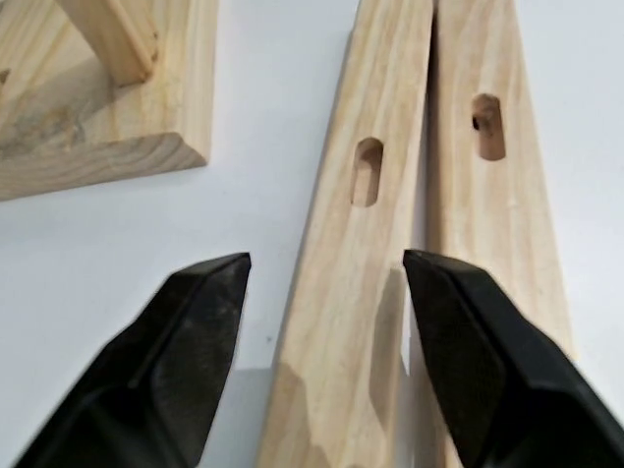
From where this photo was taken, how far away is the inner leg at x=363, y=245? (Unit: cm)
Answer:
10.4cm
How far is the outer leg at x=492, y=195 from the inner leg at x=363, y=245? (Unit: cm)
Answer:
5.0cm
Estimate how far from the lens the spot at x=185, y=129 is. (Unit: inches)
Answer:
5.4in
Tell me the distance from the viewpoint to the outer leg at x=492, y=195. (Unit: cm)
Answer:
10.7cm
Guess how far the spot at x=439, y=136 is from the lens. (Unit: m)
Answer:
0.122m
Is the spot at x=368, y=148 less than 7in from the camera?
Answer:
yes
